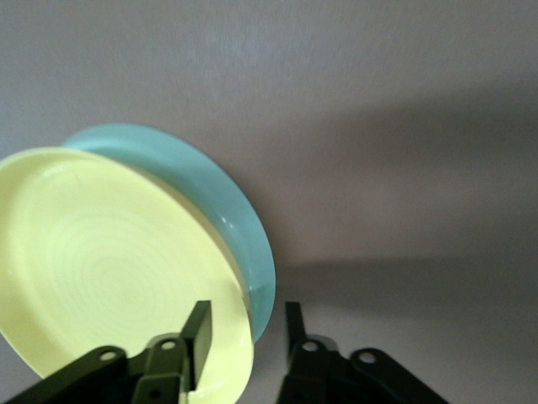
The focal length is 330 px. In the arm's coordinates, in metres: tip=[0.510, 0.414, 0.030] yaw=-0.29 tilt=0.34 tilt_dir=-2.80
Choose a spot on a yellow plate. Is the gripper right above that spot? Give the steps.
Yellow plate: pixel (109, 252)
Going straight down, the gripper lands at: (252, 315)
Error right in the picture ≈ -0.099 m
Error up in the picture ≈ 0.015 m
Picture right, in the arm's axes = (cos(yaw), sin(yaw)) = (cos(-0.29), sin(-0.29)) = (0.958, -0.286)
Picture up, in the arm's axes = (-sin(yaw), cos(yaw)) = (0.286, 0.958)
Move = error right × picture right + error up × picture up = -0.099 × (0.958, -0.286) + 0.015 × (0.286, 0.958) = (-0.091, 0.043) m
Target = tip + move = (0.510, 0.414) + (-0.091, 0.043) = (0.419, 0.457) m
Length of the move = √((-0.091)² + 0.043²) = 0.101 m
Lined up (within 0.02 m)? 0.101 ≥ 0.02, so no
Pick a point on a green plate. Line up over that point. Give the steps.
Green plate: pixel (214, 181)
Going straight down, the gripper lands at: (252, 315)
Error right in the picture ≈ -0.029 m
Error up in the picture ≈ 0.063 m
Picture right, in the arm's axes = (cos(yaw), sin(yaw)) = (cos(-0.29), sin(-0.29)) = (0.958, -0.286)
Picture up, in the arm's axes = (-sin(yaw), cos(yaw)) = (0.286, 0.958)
Move = error right × picture right + error up × picture up = -0.029 × (0.958, -0.286) + 0.063 × (0.286, 0.958) = (-0.010, 0.069) m
Target = tip + move = (0.510, 0.414) + (-0.010, 0.069) = (0.500, 0.483) m
Length of the move = √((-0.010)² + 0.069²) = 0.070 m
Lined up to begin with (within 0.02 m)? 0.070 ≥ 0.02, so no
